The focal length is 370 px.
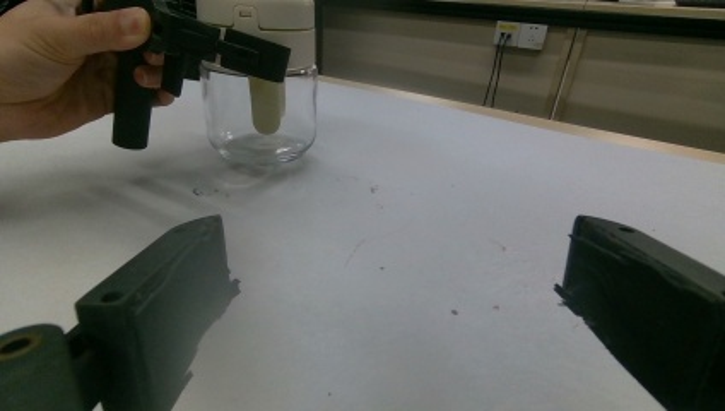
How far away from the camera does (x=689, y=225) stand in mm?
251

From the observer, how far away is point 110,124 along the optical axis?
388 millimetres

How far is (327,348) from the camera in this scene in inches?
6.51

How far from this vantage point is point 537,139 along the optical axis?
37.3cm

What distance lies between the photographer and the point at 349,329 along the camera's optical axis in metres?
0.174

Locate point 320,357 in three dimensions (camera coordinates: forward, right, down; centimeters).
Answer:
(16.2, -1.8, 6.6)

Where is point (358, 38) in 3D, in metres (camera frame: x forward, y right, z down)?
(1.586, -0.016, -0.711)

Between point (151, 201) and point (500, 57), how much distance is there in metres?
1.403

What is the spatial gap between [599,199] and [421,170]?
13.5 centimetres

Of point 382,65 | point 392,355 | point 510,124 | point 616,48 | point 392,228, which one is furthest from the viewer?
point 382,65

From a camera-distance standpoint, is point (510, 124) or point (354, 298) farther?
point (510, 124)

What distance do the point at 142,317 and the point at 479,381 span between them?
0.138 meters

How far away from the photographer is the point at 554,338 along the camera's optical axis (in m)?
0.172

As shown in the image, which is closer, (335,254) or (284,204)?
(335,254)

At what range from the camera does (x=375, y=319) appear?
18.0 centimetres

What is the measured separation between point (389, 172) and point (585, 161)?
0.180 meters

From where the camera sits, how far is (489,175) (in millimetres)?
306
